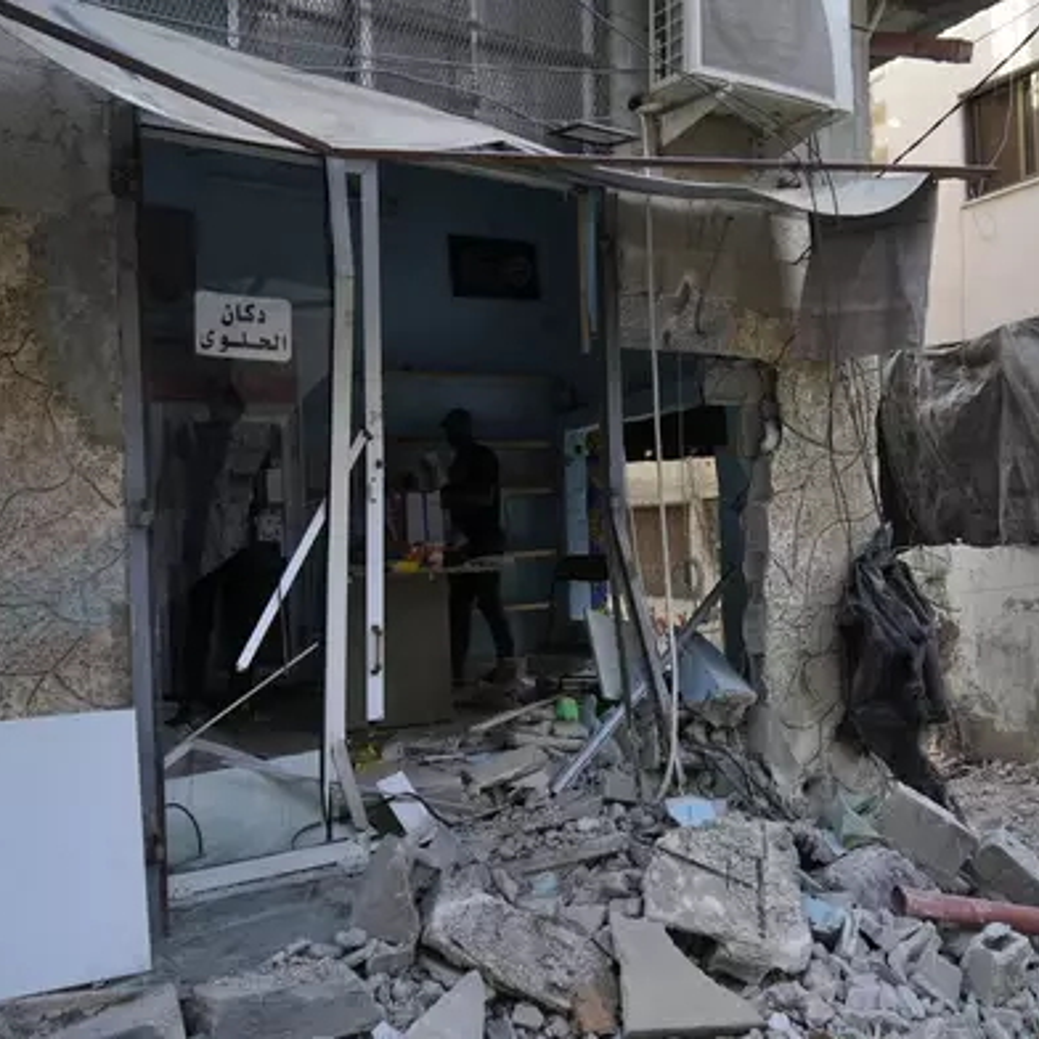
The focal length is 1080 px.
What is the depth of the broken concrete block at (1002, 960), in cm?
436.7
